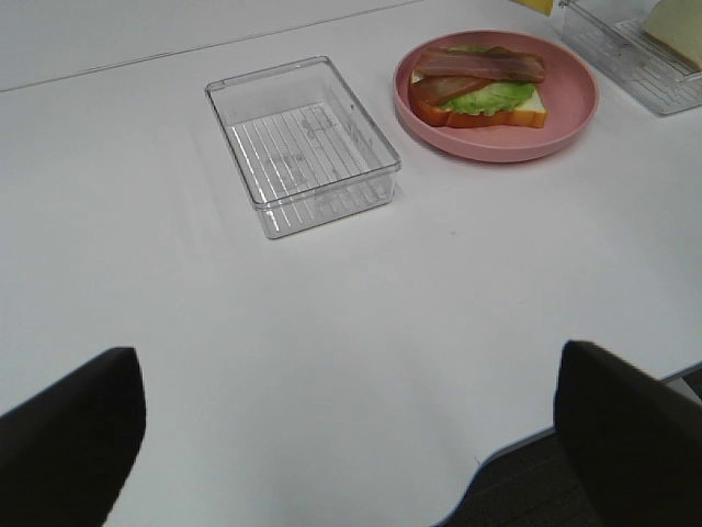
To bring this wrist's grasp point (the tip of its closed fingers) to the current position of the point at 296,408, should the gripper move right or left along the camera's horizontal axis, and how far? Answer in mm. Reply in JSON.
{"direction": "left", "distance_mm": 36}

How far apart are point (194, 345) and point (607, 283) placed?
0.325 metres

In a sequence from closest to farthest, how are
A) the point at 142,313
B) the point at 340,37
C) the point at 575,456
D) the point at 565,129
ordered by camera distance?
1. the point at 575,456
2. the point at 142,313
3. the point at 565,129
4. the point at 340,37

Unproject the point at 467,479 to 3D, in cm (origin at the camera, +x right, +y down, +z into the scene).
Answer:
(7.4, 15.0, 34.1)

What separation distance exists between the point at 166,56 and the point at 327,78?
9.10 inches

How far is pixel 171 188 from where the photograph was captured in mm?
518

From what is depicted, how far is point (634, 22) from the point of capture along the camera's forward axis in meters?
0.693

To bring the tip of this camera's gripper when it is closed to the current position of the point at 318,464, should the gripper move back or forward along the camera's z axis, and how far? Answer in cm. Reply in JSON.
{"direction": "forward", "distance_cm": 22.6}

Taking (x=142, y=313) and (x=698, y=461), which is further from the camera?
(x=142, y=313)

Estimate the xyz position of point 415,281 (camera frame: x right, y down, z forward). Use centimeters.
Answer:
(5.4, 3.4, 44.0)

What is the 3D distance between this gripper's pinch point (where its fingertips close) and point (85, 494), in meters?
0.054

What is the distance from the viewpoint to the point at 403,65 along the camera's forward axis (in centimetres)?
59.8

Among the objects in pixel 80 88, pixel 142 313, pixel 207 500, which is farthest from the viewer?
pixel 80 88

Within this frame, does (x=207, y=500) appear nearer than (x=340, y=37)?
Yes

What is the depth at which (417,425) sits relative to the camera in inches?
14.27

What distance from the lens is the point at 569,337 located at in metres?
0.403

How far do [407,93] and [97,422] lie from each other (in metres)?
0.532

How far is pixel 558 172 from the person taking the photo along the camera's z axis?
20.50 inches

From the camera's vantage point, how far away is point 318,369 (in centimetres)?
39.0

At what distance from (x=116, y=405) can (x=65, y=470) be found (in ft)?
0.059

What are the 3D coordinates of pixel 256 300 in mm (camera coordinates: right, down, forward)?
(-74, 49, 432)

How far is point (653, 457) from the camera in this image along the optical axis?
3.48 inches

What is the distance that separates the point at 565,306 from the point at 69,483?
393 millimetres

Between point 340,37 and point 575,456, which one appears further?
point 340,37

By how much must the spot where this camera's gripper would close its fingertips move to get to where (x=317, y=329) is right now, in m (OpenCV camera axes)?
(-0.024, 0.037, 0.291)

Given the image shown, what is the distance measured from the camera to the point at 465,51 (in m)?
0.602

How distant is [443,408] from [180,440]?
17.6cm
